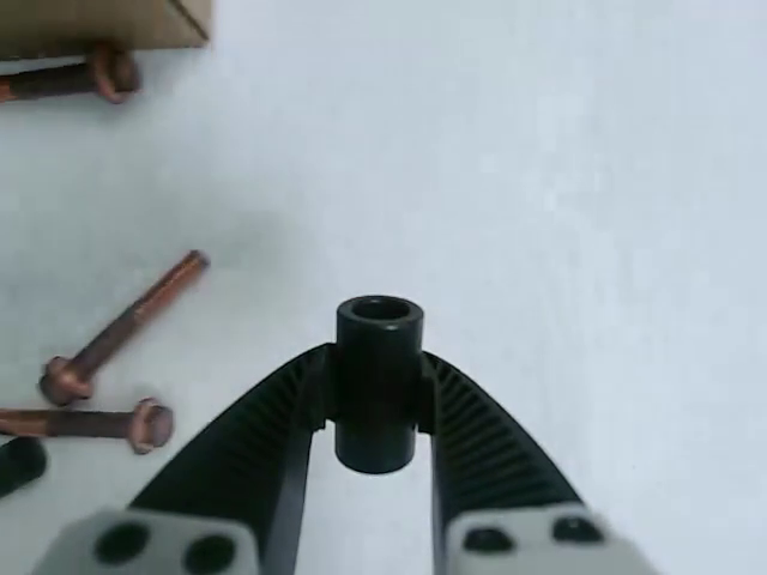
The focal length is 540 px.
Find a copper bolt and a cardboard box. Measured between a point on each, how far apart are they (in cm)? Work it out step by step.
Copper bolt: at (145, 425), depth: about 19.3 cm
Cardboard box: at (38, 29), depth: about 18.4 cm
Gap in the image plane: about 14.2 cm
Depth gap = 19.3 - 18.4 = 0.9 cm
Distance = sqrt(gap in the image plane^2 + depth gap^2) = sqrt(14.2^2 + 0.9^2) = 14.2 cm
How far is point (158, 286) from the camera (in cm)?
20.1
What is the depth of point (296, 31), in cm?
19.9
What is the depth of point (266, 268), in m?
0.20
